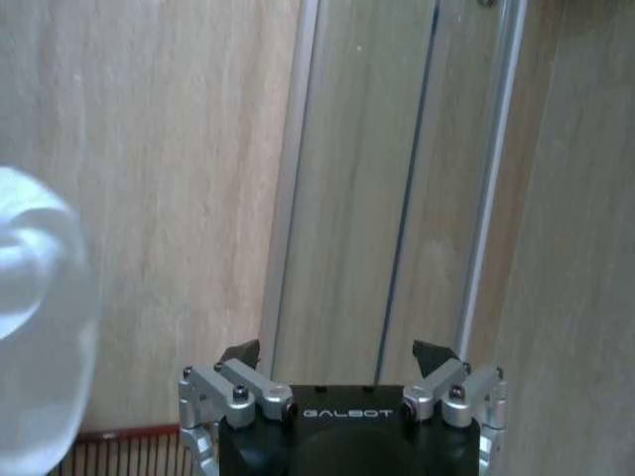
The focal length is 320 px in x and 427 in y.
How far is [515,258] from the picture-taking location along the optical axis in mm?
1105

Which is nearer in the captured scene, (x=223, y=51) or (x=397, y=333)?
(x=397, y=333)

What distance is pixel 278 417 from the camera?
132 mm

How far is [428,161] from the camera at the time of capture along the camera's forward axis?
1.256 ft

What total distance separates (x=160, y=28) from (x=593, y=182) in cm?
114.8

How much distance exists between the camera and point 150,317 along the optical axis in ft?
2.150

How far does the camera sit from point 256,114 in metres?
0.686

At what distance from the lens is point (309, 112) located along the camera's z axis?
0.693 m

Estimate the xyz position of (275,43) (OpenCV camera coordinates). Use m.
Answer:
(-0.098, -0.314, 0.681)

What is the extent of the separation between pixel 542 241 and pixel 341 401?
1139 millimetres

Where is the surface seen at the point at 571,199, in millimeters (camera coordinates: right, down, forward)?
(757, -96, 981)

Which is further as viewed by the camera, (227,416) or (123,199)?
(123,199)

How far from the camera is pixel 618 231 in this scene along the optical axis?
2.879 feet

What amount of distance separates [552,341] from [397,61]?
0.909m

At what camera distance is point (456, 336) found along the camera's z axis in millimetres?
354

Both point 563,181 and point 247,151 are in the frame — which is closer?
point 247,151

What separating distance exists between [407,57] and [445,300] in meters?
0.236

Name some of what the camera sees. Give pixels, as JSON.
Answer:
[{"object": "blurred white towel", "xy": [35, 327]}]
